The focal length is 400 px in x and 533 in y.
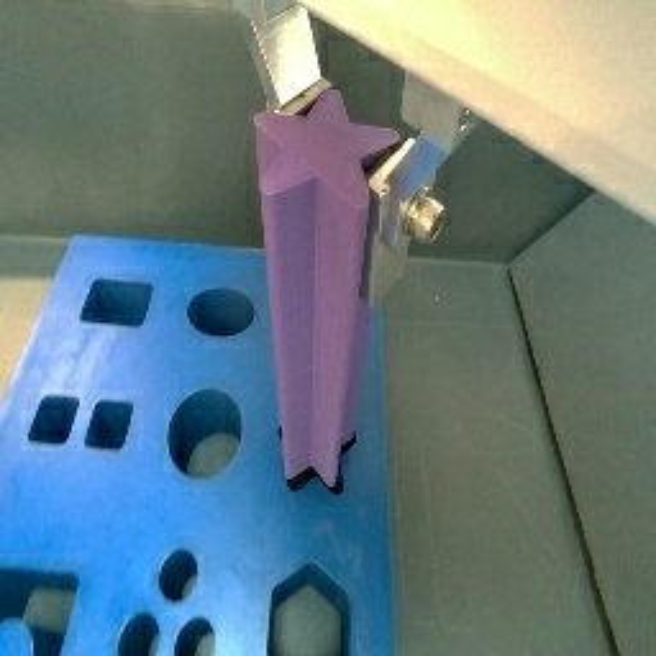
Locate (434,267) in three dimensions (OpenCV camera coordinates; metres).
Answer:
(0.105, -0.042, 0.370)

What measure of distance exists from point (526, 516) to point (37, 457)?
30.8 centimetres

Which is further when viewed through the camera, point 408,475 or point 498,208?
point 498,208

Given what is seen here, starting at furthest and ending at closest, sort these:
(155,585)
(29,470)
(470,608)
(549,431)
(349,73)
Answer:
(549,431) > (349,73) > (470,608) > (29,470) > (155,585)

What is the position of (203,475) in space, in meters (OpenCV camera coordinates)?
(-0.077, 0.073, 0.264)

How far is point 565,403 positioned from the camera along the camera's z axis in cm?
29.9

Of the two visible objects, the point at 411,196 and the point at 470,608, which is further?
the point at 470,608

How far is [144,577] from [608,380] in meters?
0.31

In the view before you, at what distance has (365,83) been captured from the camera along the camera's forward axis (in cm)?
28.3

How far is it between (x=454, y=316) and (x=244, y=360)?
190 millimetres

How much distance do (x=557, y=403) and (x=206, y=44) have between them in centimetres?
31.9

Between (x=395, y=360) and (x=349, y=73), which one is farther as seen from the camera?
(x=395, y=360)

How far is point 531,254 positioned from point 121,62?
34.6cm

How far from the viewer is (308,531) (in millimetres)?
213

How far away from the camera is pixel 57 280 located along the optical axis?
0.28 metres

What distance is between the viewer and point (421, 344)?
1.087 ft

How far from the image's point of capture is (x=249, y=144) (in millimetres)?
308

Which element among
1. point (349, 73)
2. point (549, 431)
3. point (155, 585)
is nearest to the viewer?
point (155, 585)

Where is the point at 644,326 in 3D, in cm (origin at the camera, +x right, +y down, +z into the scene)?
(21.9, -0.1, 26.8)

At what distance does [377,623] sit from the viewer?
7.76 inches

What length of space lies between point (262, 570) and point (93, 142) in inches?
10.48

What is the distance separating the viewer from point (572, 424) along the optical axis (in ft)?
0.95

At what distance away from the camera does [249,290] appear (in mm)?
282
